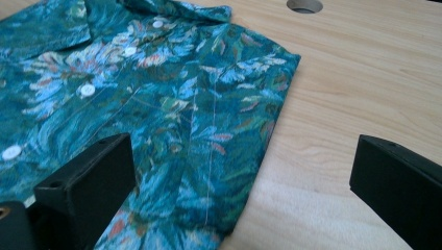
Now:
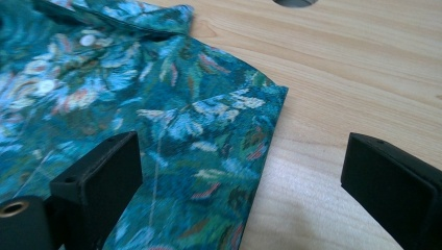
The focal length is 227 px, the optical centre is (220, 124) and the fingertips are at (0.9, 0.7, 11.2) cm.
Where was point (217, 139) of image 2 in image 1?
[255, 81]
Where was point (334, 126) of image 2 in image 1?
[331, 83]
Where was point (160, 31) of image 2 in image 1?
[213, 19]
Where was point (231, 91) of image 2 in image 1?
[264, 55]
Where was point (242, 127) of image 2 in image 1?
[272, 74]
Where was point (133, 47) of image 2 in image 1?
[192, 29]
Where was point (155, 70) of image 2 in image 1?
[208, 44]
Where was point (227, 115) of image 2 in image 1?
[261, 68]
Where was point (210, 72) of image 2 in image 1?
[248, 45]
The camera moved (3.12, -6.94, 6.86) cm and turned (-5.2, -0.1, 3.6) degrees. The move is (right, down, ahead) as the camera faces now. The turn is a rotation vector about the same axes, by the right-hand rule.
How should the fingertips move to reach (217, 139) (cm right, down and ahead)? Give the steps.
Same point in image 1: (255, 81)
Lens distortion: small
Without the rotation = (255, 81) rotated by (5.2, 0.1, -3.6) degrees = (253, 57)
Parallax in y = 57 - 139 = -82 px
Pixels from centre = 57 - 124 = -67 px
Depth = (focal length * move down - pixels from centre * move ahead) / parallax = (227 * (-6.94) - (-67) * 6.86) / (-82) = (-1575.38 - (-459.62)) / (-82) = -1115.76 / (-82) = 13.6 cm
Right of the camera = (x - centre x) * depth / focal length = (217 - 220) * 13.6 / 227 = -0.2 cm
Down from the camera = (y - centre y) * depth / focal length = (139 - 124) * 13.6 / 227 = 0.9 cm
From the fingertips = (right, down, depth) - fingertips = (-0.2, 0.9, 13.6) - (0.9, 0.7, 11.2) = (-1.1, 0.2, 2.4) cm
Between the fingers? no
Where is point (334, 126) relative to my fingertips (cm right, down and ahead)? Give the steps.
Same point in image 1: (331, 83)
Lens distortion: small
Without the rotation = (331, 83) rotated by (5.2, 0.1, -3.6) degrees = (330, 54)
Parallax in y = 54 - 126 = -72 px
Pixels from centre = 54 - 124 = -70 px
Depth = (focal length * move down - pixels from centre * move ahead) / parallax = (227 * (-6.94) - (-70) * 6.86) / (-72) = (-1575.38 - (-480.2)) / (-72) = -1095.18 / (-72) = 15.2 cm
Right of the camera = (x - centre x) * depth / focal length = (334 - 220) * 15.2 / 227 = 7.6 cm
Down from the camera = (y - centre y) * depth / focal length = (126 - 124) * 15.2 / 227 = 0.1 cm
From the fingertips = (right, down, depth) - fingertips = (7.6, 0.1, 15.2) - (0.9, 0.7, 11.2) = (6.7, -0.6, 4.0) cm
Between the fingers? no
